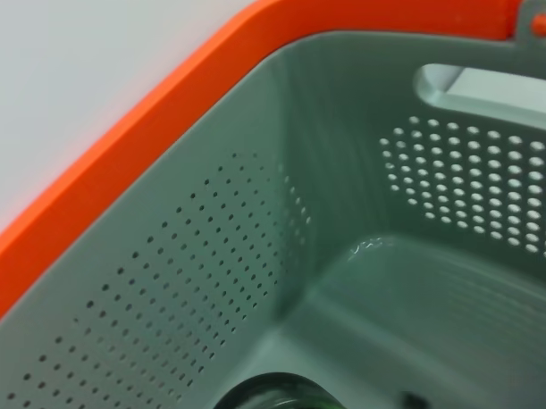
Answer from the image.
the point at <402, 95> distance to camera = 26.7 centimetres.
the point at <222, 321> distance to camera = 32.4 centimetres.
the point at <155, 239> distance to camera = 26.3 centimetres.
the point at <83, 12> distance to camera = 21.4 centimetres.
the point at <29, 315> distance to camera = 23.1 centimetres.
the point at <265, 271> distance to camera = 33.3 centimetres.
